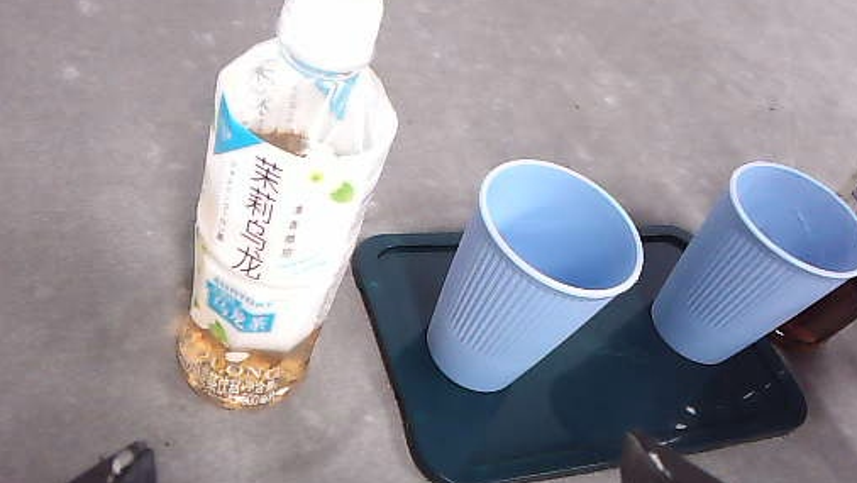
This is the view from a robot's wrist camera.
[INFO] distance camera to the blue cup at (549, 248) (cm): 40.4
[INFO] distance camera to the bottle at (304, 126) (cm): 24.6
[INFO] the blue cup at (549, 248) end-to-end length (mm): 119
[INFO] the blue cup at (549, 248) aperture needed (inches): 2.8
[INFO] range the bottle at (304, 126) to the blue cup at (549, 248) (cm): 19.6
